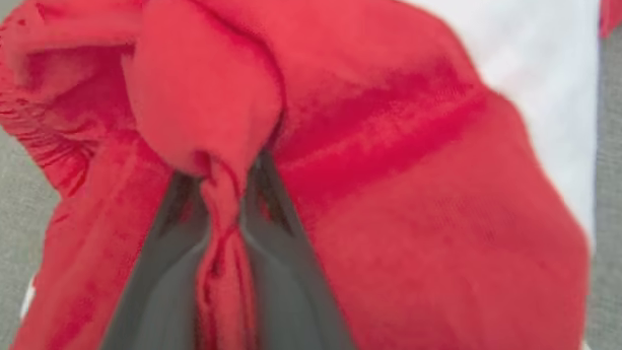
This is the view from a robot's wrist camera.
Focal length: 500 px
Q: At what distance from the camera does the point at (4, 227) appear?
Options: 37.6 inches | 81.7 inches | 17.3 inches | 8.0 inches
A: 8.0 inches
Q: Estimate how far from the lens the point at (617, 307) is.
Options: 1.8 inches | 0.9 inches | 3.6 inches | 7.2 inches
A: 7.2 inches
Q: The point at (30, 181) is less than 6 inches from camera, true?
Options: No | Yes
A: No
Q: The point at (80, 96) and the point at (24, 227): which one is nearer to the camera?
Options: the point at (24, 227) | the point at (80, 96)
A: the point at (80, 96)
